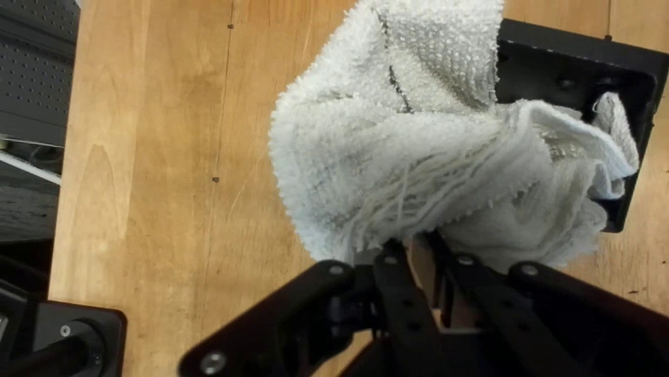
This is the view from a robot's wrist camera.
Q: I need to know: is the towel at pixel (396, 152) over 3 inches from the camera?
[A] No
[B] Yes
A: [B]
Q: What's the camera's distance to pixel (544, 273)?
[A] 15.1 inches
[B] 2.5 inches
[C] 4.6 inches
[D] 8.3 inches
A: [C]
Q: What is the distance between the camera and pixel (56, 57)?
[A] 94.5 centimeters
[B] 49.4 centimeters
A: [A]
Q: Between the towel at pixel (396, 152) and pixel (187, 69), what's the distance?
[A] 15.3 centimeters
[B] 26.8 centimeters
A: [B]
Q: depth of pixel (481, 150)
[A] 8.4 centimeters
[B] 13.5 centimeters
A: [B]
